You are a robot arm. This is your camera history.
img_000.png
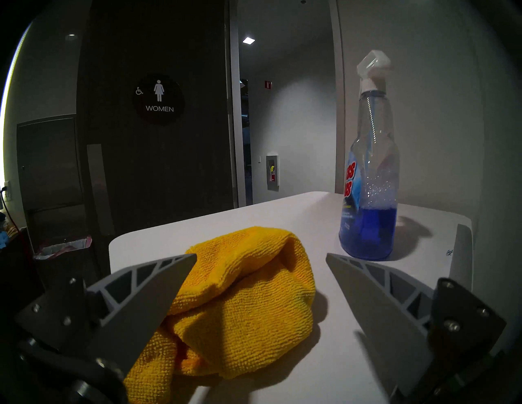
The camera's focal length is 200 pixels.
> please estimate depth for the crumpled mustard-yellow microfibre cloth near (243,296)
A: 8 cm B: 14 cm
B
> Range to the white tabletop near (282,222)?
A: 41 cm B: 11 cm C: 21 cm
A
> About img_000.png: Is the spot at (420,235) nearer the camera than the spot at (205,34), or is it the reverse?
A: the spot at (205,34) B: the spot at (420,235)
B
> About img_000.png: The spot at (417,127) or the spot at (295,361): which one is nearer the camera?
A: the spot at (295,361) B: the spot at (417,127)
A
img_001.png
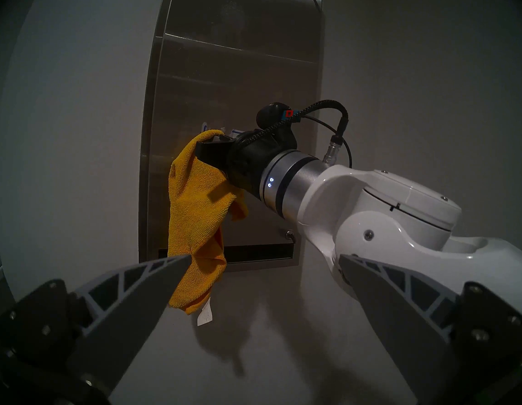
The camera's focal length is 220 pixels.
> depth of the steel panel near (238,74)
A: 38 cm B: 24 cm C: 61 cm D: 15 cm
A
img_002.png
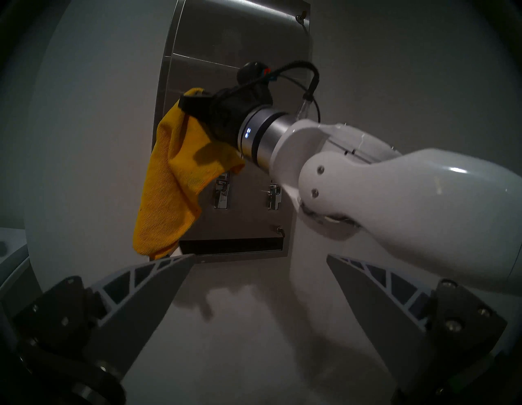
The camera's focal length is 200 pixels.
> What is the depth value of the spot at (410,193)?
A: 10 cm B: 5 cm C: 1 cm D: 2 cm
A
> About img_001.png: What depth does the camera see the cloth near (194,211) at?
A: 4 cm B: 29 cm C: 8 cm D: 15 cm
B
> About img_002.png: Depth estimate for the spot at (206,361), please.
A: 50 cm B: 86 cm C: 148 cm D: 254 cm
A
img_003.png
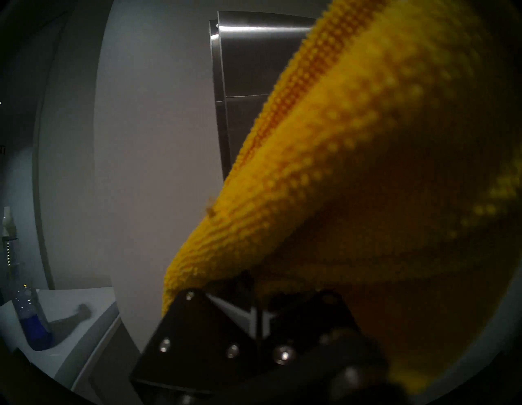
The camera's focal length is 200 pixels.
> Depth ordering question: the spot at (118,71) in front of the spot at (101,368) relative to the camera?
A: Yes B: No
B
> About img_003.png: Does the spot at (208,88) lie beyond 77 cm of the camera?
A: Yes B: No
B
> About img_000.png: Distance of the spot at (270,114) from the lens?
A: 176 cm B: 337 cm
B
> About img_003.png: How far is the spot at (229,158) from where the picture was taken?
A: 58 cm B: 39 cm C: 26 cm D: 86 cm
B
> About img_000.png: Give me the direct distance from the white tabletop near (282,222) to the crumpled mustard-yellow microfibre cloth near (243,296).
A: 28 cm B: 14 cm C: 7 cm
A
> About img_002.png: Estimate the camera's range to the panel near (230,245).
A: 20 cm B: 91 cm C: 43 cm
C
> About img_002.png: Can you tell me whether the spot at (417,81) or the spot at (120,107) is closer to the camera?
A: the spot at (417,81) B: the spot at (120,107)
B
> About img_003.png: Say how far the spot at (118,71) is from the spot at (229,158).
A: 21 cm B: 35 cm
B
